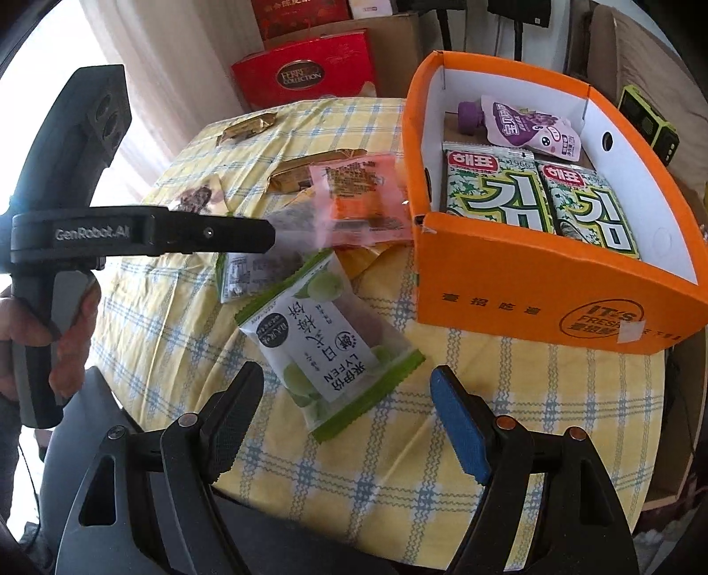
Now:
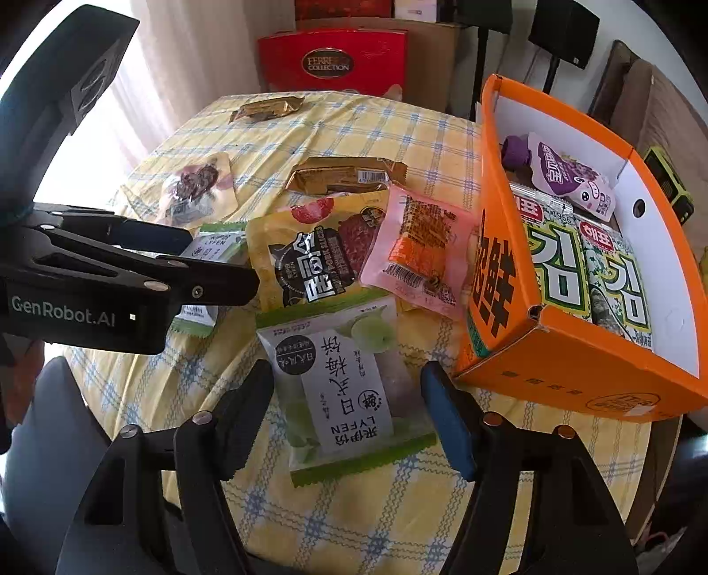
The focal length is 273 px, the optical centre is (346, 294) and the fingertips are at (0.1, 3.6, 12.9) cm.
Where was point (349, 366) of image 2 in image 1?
[317, 319]
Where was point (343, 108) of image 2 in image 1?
[311, 114]
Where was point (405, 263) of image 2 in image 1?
[345, 217]
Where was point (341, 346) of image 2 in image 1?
[304, 307]
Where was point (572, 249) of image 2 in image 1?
[532, 189]
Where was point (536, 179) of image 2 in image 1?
[492, 136]
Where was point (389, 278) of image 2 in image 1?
[337, 234]
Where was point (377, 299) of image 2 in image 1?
[323, 259]
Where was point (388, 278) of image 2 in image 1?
[336, 234]
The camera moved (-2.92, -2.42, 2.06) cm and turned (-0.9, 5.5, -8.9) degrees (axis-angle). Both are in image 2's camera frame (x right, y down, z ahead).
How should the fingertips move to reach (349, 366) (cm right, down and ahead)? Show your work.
Same point in image 1: (317, 319)
Lens distortion: small
Without the rotation = (317, 319) rotated by (0.9, -5.5, 8.9) degrees = (287, 308)
Shift in x = 287 - 349 = -62 px
Pixels from centre = 287 - 346 = -59 px
Depth = (focal length * move right - pixels from centre * move ahead) / shift = (273 * (-2.92) - (-59) * 2.06) / (-62) = (-797.16 - (-121.54)) / (-62) = -675.62 / (-62) = 10.9 cm
Right of the camera = (x - centre x) * depth / focal length = (349 - 346) * 10.9 / 273 = 0.1 cm
Down from the camera = (y - centre y) * depth / focal length = (366 - 294) * 10.9 / 273 = 2.9 cm
From the fingertips = (right, down, depth) - fingertips = (0.1, 2.9, 10.9) - (0.1, 3.6, 12.9) = (0.0, -0.7, -2.0) cm
Between the fingers? maybe
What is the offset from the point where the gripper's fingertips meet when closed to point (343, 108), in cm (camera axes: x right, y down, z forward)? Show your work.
Same point in image 1: (311, 114)
Lens distortion: large, but it has little effect on this depth
Without the rotation = (311, 114) rotated by (0.9, -5.5, 8.9) degrees = (313, 100)
Shift in x = 313 - 343 = -30 px
Pixels from centre = 313 - 346 = -33 px
Depth = (focal length * move right - pixels from centre * move ahead) / shift = (273 * (-2.92) - (-33) * 2.06) / (-30) = (-797.16 - (-67.98)) / (-30) = -729.18 / (-30) = 24.3 cm
Right of the camera ≈ -0.4 cm
Down from the camera ≈ -19.9 cm
From the fingertips = (right, down, depth) - fingertips = (-0.4, -19.9, 24.3) - (0.1, 3.6, 12.9) = (-0.5, -23.5, 11.4) cm
Between the fingers? no
